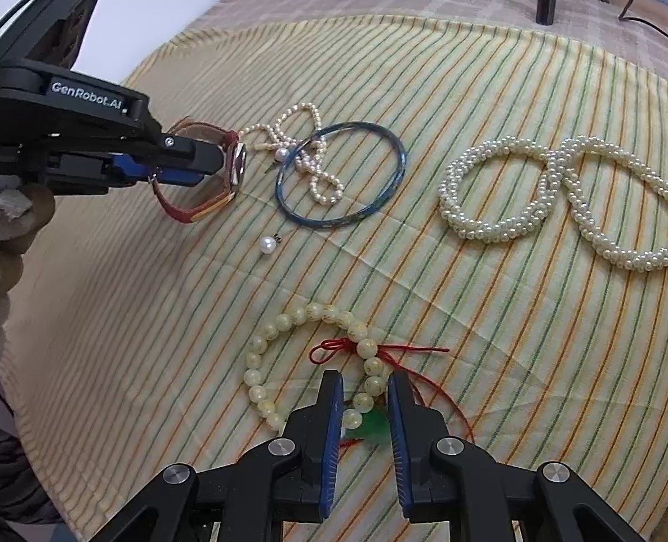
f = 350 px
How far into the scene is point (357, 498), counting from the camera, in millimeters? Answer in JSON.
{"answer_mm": 111}
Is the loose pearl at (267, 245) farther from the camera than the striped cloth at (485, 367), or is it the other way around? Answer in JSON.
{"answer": "loose pearl"}
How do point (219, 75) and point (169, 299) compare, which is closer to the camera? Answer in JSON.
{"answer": "point (169, 299)"}
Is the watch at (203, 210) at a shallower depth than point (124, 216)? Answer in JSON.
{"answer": true}
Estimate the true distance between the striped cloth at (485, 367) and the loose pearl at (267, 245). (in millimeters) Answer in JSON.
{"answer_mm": 111}
